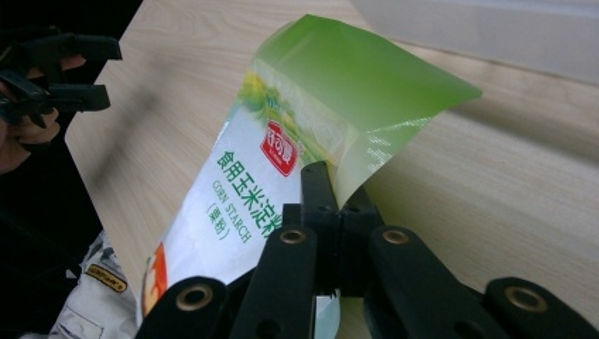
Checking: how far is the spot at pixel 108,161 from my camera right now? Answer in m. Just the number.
0.37
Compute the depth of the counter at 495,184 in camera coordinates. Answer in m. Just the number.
0.13
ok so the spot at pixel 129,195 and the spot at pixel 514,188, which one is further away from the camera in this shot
spot at pixel 129,195
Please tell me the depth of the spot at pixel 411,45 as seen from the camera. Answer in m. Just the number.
0.18
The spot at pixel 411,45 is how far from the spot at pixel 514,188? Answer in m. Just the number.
0.10
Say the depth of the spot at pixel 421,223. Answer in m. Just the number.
0.15
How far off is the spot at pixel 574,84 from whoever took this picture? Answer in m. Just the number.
0.13
